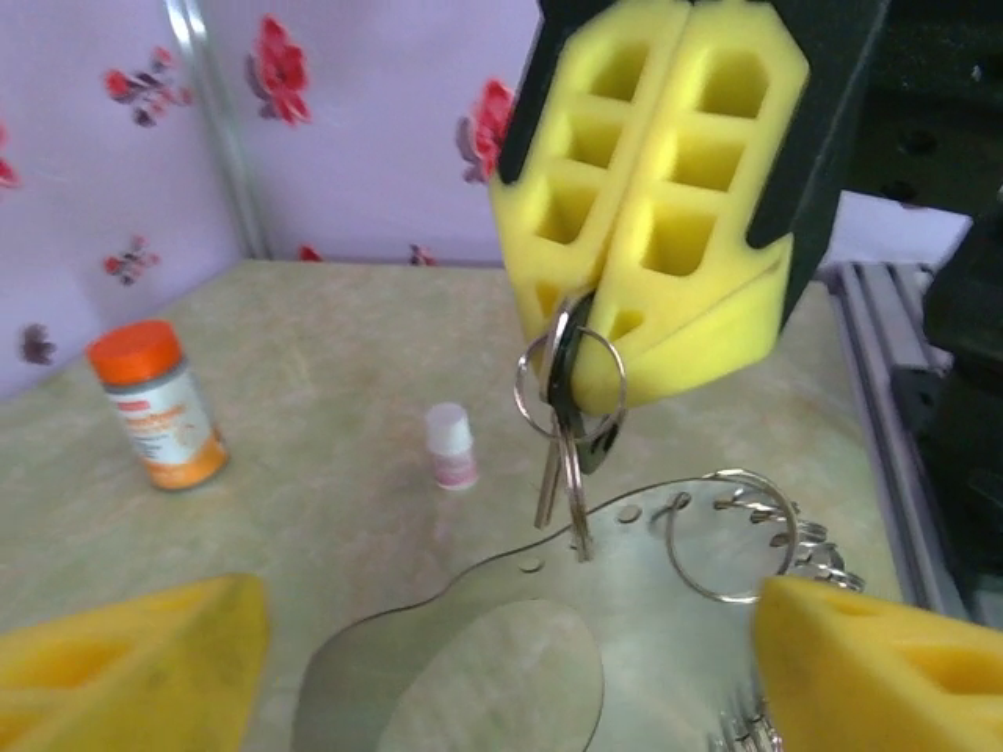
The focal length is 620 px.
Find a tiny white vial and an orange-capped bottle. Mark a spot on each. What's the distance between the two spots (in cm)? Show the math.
Tiny white vial: at (447, 426), depth ~ 37.8 cm
Orange-capped bottle: at (141, 364), depth ~ 37.4 cm
Difference across the image ~ 19.1 cm
Depth difference = 37.8 - 37.4 = 0.4 cm
Total distance = sqrt(difference across the image**2 + depth difference**2) = sqrt(19.1**2 + 0.4**2) = 19.1 cm
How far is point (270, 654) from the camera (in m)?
0.31
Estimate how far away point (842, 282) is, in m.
0.61
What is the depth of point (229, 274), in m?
0.78
